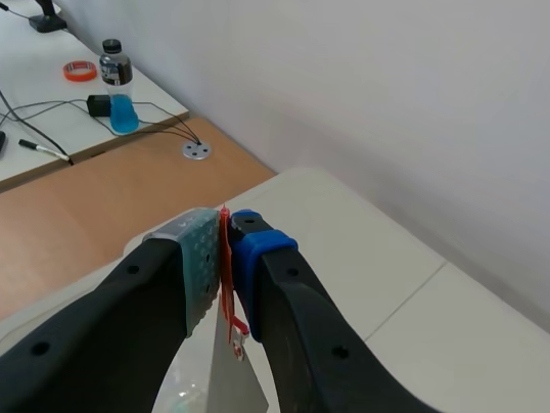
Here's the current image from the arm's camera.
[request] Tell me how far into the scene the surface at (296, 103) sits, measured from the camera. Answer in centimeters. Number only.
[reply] 82.7
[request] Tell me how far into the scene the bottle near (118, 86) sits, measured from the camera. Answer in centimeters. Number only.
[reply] 92.6
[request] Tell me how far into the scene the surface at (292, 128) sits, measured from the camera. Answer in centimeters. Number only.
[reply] 86.7
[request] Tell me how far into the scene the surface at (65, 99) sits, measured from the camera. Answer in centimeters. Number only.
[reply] 106.2
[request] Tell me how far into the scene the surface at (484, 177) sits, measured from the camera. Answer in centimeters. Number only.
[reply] 61.6
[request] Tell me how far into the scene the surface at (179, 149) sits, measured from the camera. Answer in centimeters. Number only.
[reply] 99.6
